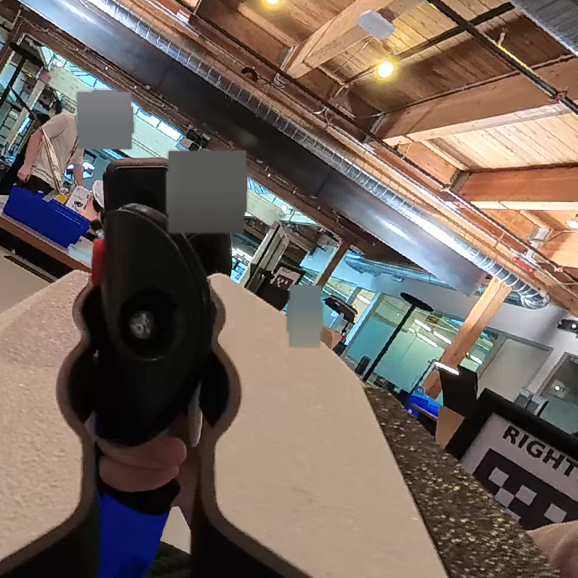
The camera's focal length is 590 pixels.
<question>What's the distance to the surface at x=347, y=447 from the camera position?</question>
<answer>86 millimetres.</answer>
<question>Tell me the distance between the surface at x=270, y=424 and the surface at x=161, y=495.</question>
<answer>232 millimetres.</answer>
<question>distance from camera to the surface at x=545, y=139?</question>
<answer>5596 millimetres.</answer>
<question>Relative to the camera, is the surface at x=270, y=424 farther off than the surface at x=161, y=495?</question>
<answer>No.</answer>
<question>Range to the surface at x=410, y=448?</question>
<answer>88 millimetres.</answer>
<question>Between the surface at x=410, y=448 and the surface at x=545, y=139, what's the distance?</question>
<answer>5981 millimetres.</answer>
